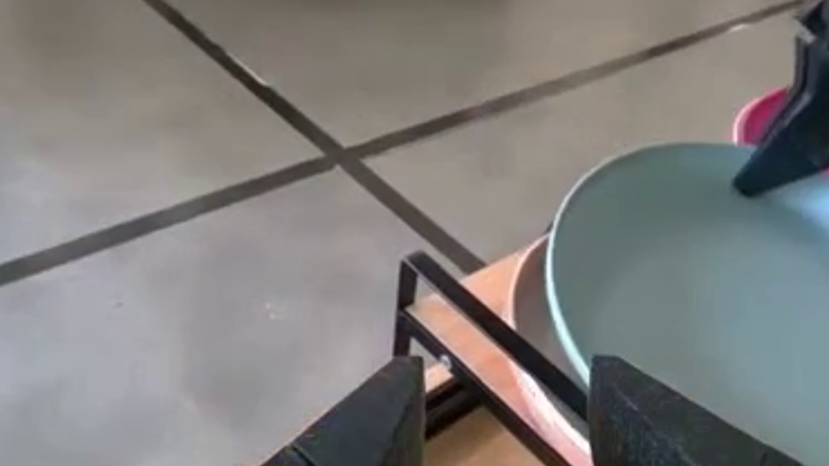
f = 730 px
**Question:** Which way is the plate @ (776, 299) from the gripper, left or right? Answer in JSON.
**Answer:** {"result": "right"}

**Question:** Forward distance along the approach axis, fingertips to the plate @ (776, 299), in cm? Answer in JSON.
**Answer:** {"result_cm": 22.1}

